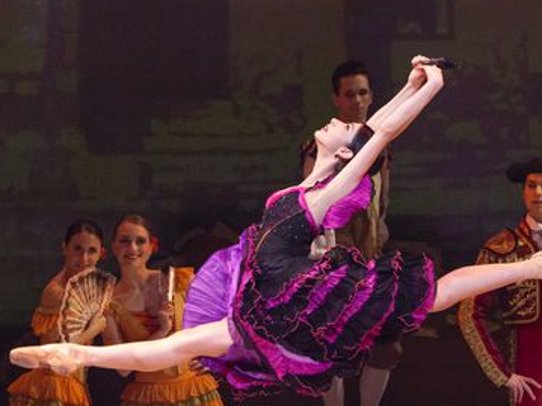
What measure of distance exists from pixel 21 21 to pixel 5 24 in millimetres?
81

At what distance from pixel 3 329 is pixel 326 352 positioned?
679cm

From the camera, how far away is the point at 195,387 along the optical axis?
14.8 m

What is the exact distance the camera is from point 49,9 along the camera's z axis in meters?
18.2

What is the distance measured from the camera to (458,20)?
718 inches

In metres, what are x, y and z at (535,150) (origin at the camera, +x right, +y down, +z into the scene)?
(1.25, -0.25, 18.11)

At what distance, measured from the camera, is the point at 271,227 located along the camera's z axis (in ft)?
38.0

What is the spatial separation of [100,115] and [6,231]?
0.72m

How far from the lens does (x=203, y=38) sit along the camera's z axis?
59.7ft

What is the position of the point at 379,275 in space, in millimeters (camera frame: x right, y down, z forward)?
(321, 214, 11246)

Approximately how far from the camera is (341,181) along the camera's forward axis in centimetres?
1137

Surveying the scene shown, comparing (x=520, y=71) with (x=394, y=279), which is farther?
(x=520, y=71)

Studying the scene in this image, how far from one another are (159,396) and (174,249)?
10.5ft

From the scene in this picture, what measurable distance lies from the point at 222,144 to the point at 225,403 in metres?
1.26

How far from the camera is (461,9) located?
59.8 feet

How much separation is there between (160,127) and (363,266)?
22.1 ft

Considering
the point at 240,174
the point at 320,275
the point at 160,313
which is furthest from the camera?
the point at 240,174

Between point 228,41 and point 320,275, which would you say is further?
point 228,41

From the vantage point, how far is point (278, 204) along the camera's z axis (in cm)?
1172

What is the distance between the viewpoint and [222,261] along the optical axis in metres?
11.9

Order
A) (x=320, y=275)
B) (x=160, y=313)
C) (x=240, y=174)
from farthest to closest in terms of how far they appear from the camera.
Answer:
(x=240, y=174)
(x=160, y=313)
(x=320, y=275)

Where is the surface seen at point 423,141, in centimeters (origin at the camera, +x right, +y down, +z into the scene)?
(73, -29, 1818)

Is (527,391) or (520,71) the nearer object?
(527,391)
